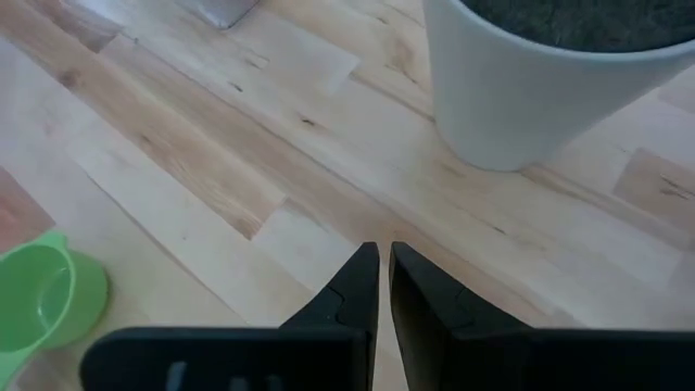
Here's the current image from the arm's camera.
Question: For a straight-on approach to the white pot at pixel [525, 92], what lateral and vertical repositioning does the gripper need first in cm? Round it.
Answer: right 6, then up 4

